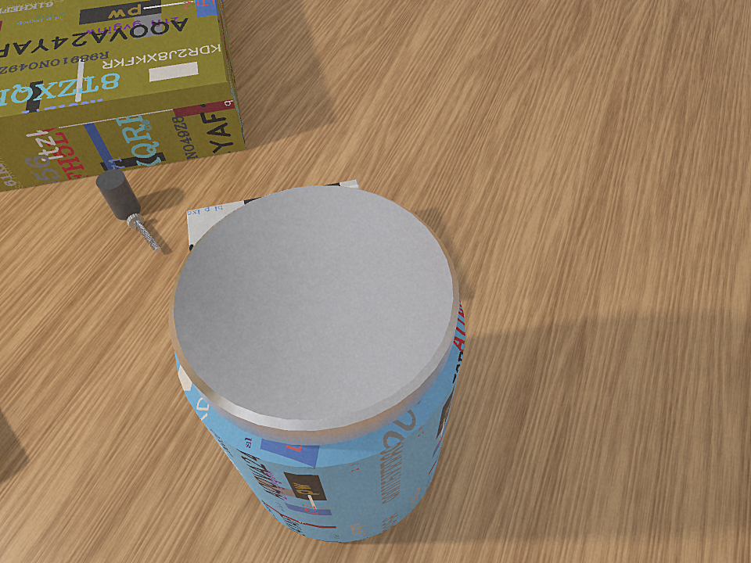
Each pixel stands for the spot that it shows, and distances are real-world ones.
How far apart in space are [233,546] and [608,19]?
0.461 m

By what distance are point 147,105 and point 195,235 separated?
10.3 cm

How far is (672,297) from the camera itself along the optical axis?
315 mm

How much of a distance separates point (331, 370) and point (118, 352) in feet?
0.643

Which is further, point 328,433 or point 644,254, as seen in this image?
point 644,254

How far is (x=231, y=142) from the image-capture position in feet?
1.235

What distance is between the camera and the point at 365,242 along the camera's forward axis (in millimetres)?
172

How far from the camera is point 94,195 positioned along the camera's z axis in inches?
14.34

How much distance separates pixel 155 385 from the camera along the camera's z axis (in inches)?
11.43

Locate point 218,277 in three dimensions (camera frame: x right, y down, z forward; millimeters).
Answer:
(-45, -1, 166)

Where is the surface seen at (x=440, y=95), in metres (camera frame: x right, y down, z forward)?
(0.047, -0.134, 0.414)

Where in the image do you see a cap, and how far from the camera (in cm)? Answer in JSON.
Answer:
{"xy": [118, 194], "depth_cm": 33.5}

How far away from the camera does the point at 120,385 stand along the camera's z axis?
0.291m

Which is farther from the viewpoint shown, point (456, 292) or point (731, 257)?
point (731, 257)

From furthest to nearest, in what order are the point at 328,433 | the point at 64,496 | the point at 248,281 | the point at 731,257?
the point at 731,257
the point at 64,496
the point at 248,281
the point at 328,433

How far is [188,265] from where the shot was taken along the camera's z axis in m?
0.168

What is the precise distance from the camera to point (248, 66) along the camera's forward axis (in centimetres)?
43.6

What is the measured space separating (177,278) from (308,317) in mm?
41
